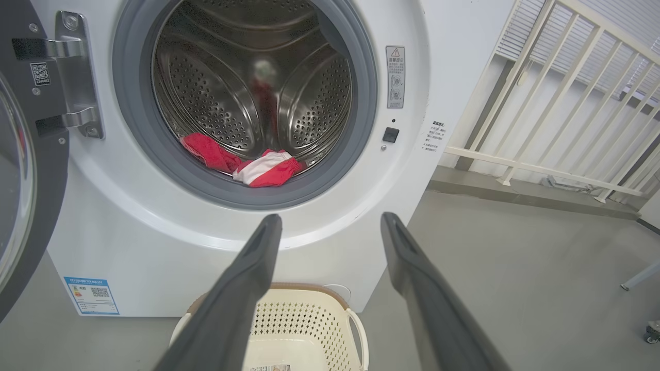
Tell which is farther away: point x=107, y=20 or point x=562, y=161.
point x=562, y=161
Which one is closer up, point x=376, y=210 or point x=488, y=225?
point x=376, y=210
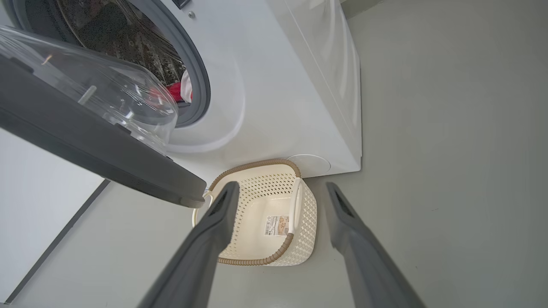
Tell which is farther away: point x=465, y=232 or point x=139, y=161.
point x=465, y=232
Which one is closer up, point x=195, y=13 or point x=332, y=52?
point x=195, y=13
